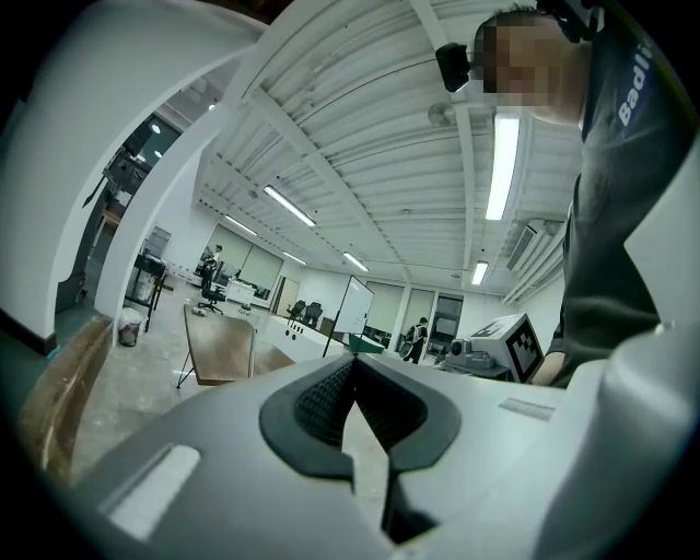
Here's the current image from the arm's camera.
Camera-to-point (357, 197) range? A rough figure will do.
Estimated at 2.6 m.

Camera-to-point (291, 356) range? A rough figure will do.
Estimated at 2.6 m.

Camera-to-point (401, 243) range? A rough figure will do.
Estimated at 3.5 m.

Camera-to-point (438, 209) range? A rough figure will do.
Estimated at 2.2 m.

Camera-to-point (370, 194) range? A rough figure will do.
Estimated at 2.4 m.

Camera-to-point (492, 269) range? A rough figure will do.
Estimated at 2.9 m.

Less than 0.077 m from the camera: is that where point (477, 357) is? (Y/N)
N

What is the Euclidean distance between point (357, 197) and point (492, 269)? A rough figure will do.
I get 3.2 m.

